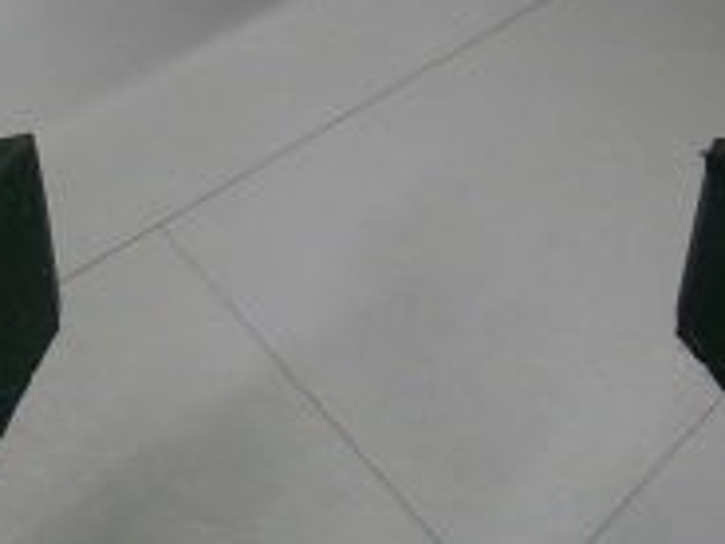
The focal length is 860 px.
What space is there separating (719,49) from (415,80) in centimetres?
8.3

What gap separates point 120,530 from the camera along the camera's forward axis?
131 mm

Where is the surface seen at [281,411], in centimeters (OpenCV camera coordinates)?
(-1.4, 2.4, 14.7)

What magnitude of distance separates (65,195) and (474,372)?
0.276 ft

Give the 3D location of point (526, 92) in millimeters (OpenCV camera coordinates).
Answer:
(37, -41, 199)

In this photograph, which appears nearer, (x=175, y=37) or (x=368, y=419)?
(x=368, y=419)

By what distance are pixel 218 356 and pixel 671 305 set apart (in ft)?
0.30

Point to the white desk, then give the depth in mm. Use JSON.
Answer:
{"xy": [301, 443], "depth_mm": 144}

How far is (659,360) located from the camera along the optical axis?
0.17 metres

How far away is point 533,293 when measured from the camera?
170mm

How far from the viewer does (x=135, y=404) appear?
0.14 m

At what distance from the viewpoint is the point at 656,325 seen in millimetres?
172

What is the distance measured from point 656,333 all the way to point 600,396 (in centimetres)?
2.0

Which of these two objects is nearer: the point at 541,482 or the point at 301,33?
the point at 541,482

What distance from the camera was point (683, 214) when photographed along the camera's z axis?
0.620ft

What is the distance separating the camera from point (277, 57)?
0.19 meters

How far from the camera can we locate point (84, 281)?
152mm
